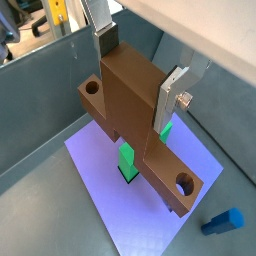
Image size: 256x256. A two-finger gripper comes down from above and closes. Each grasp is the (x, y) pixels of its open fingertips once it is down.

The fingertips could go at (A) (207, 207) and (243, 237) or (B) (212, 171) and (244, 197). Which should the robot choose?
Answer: A

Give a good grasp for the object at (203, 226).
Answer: [[217, 204], [232, 241]]

